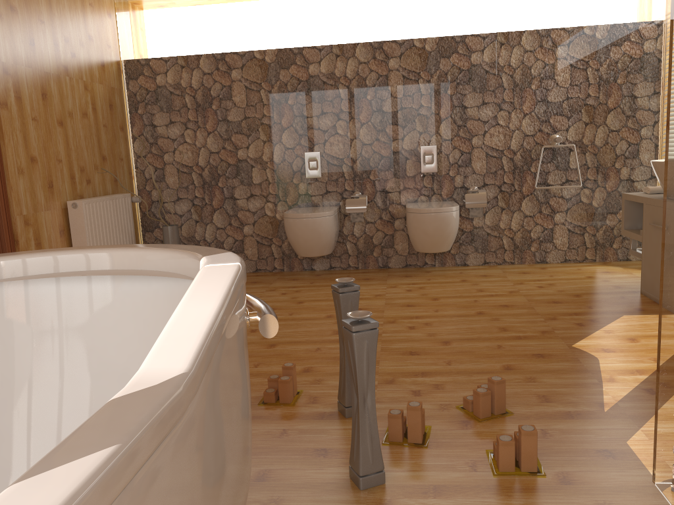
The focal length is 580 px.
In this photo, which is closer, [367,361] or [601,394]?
[367,361]

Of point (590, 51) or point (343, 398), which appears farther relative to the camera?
point (590, 51)

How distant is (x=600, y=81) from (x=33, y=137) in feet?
12.4

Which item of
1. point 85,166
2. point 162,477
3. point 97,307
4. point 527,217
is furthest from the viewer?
point 527,217

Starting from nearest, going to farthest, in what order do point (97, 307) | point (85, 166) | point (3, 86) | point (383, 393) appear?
point (97, 307)
point (383, 393)
point (3, 86)
point (85, 166)

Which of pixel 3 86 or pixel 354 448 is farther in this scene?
pixel 3 86

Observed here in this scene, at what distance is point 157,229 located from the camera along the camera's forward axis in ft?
15.4

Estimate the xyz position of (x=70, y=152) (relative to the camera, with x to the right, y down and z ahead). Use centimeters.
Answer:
(-173, -65, 379)

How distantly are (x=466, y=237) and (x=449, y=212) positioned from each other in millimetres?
559

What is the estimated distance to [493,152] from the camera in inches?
171

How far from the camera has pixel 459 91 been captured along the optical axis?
4284 mm

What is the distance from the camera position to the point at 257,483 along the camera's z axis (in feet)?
5.35

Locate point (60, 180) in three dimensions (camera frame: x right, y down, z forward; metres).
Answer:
(-1.73, -0.45, 3.66)

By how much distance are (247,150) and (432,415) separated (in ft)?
9.97

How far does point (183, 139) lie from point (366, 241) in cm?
164

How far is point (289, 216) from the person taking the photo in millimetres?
4095

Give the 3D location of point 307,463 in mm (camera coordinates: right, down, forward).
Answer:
(-87, 624, 1727)

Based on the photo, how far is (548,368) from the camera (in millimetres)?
2361

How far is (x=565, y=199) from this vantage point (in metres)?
4.34

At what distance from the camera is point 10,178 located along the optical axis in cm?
319

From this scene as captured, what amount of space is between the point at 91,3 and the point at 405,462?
153 inches

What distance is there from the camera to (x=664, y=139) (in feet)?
13.8

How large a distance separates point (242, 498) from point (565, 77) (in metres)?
3.97
